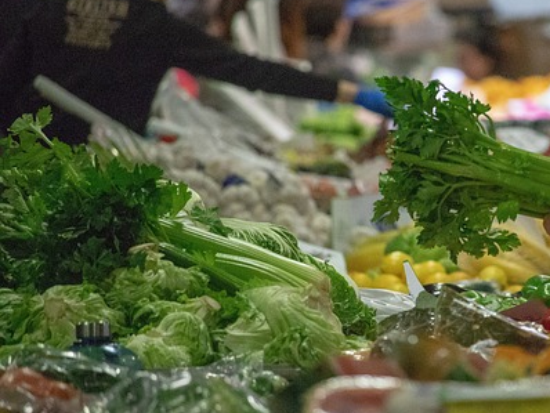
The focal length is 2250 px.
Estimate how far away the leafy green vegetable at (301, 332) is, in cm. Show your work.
Endpoints: (244, 293), (346, 345)
Real size ≈ 31.4 cm
Size in pixels = √((346 - 244)² + (345 - 293)²) = 114 px
Distance = focal length · real size / size in pixels = 2250 · 31.4 / 114 = 619.7 cm
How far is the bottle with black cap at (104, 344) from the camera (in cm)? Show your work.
Endpoints: (72, 345), (141, 365)
Real size ≈ 17.6 cm
Size in pixels = √((141 - 72)² + (365 - 345)²) = 72 px
Distance = focal length · real size / size in pixels = 2250 · 17.6 / 72 = 550.0 cm
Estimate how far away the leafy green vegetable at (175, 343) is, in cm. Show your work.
Endpoints: (125, 345), (211, 336)
Real size ≈ 23.3 cm
Size in pixels = √((211 - 125)² + (345 - 336)²) = 86 px
Distance = focal length · real size / size in pixels = 2250 · 23.3 / 86 = 609.6 cm
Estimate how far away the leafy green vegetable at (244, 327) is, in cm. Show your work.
Endpoints: (230, 351), (266, 317)
Real size ≈ 13.5 cm
Size in pixels = √((266 - 230)² + (351 - 317)²) = 50 px
Distance = focal length · real size / size in pixels = 2250 · 13.5 / 50 = 607.5 cm
